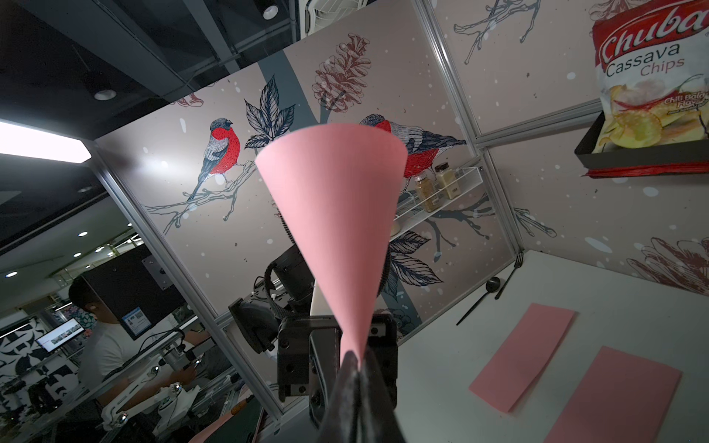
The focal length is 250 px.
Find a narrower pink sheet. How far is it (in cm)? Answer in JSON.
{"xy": [520, 359], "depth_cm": 58.6}
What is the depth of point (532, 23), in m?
0.577
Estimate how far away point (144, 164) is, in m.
0.694
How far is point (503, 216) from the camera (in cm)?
93.7
